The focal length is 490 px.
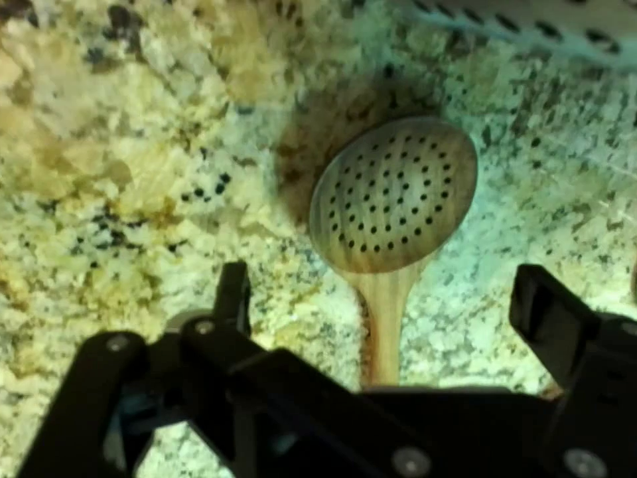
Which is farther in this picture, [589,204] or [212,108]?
[589,204]

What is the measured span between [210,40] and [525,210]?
184 mm

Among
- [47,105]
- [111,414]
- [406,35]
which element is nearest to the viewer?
[111,414]

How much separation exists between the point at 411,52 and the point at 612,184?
0.152 m

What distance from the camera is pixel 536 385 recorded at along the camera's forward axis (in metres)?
0.358

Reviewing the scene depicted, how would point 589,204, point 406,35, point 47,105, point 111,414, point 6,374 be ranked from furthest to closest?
point 589,204, point 6,374, point 406,35, point 47,105, point 111,414

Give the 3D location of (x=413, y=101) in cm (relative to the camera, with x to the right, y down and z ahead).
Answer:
(4.0, -5.9, 21.3)

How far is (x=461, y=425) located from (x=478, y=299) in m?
0.214

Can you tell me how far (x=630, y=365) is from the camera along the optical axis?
96mm

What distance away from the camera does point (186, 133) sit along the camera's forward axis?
0.188 m

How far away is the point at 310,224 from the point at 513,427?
0.130m

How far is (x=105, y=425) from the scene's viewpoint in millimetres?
83

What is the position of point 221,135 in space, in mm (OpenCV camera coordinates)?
(-39, -41, 193)

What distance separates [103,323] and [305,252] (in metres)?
0.100

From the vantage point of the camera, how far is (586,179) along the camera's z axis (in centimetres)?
26.8

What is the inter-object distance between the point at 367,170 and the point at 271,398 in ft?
0.457

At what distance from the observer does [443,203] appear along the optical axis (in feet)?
0.760

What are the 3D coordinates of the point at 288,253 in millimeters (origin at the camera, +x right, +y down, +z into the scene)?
(-14, 7, 233)

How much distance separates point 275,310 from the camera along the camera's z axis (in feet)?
0.815

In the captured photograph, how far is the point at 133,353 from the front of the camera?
0.102m

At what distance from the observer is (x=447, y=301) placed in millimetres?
285

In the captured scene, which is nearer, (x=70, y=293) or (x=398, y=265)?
(x=70, y=293)

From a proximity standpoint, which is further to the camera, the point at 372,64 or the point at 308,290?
the point at 308,290
